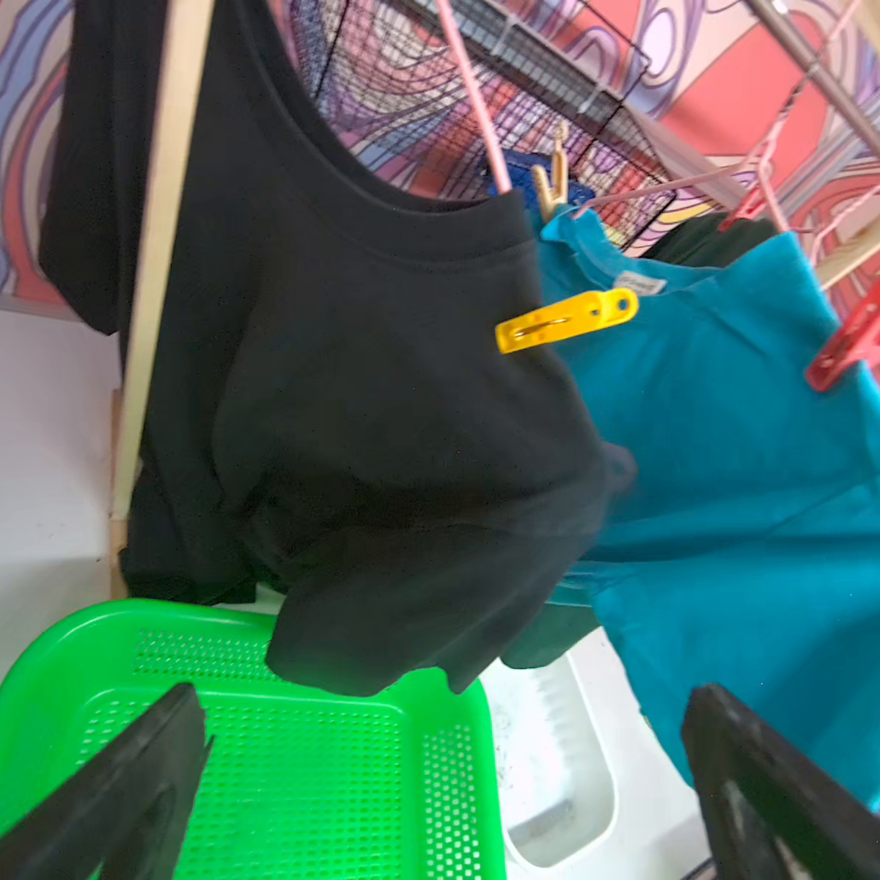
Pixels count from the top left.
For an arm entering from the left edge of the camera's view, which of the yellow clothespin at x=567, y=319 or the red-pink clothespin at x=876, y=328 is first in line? The yellow clothespin
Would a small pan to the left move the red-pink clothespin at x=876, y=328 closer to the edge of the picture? Yes
